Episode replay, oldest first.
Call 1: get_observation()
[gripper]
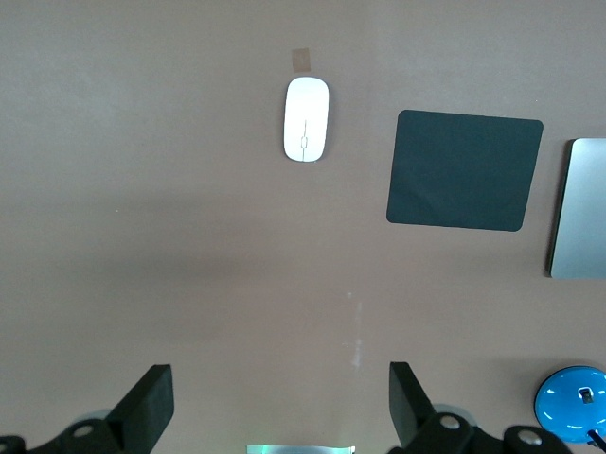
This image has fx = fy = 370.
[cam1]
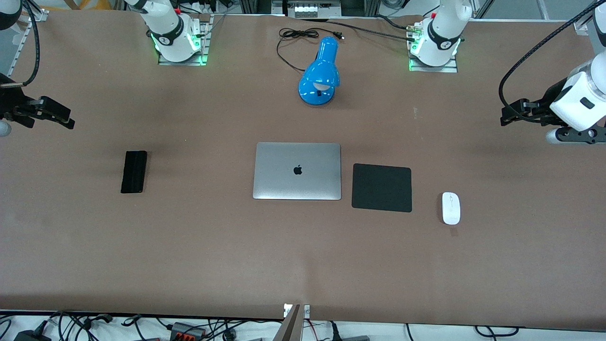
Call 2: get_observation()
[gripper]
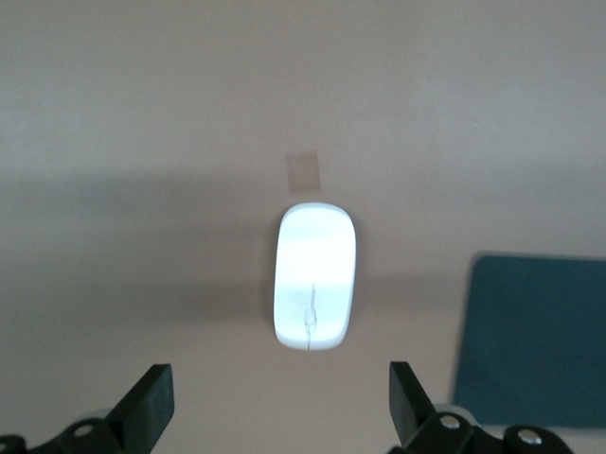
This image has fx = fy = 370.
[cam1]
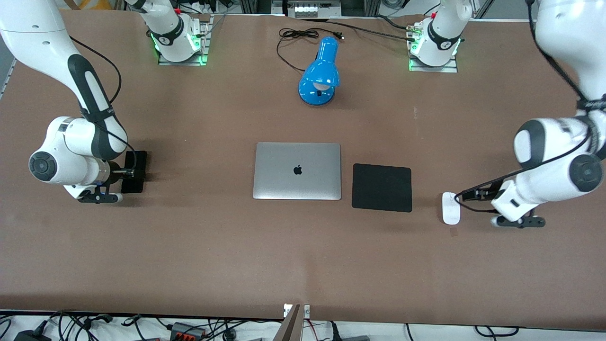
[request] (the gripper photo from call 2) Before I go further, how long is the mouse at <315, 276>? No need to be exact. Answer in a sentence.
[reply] Tip to tip, the mouse at <315, 276> measures about 12 cm.
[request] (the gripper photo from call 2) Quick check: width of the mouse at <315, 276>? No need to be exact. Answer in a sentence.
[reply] The physical width of the mouse at <315, 276> comes out to 6 cm.
